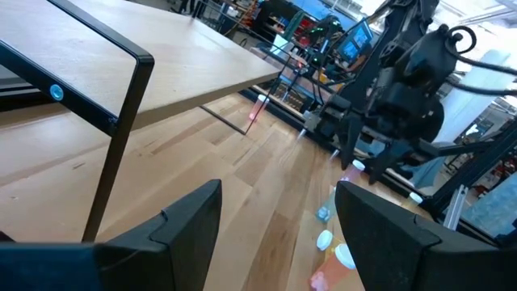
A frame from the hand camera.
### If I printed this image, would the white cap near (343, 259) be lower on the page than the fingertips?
yes

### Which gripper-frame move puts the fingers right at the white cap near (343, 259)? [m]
0.076 right; 0.145 down; 0.118 forward

